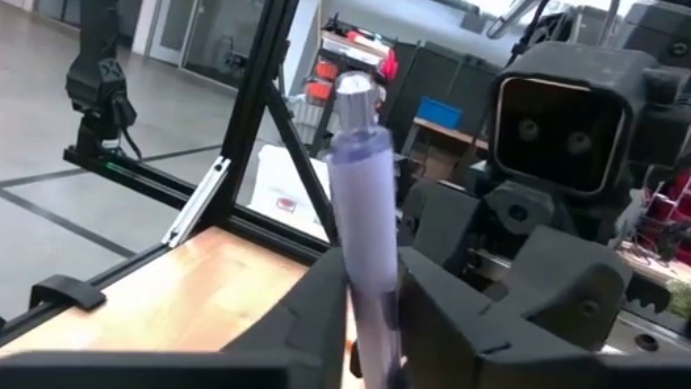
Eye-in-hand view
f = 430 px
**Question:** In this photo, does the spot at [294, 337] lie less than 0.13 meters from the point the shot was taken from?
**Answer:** Yes.

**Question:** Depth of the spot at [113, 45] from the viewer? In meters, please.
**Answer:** The spot at [113, 45] sits about 0.61 meters away.

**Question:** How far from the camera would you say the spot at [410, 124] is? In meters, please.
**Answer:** 4.02 meters, roughly.

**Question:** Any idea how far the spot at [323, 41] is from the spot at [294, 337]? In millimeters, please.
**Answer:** Around 2671 millimeters.

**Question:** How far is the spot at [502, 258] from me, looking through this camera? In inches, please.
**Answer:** I'd say 7 inches.

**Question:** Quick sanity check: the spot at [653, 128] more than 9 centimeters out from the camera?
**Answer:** Yes.

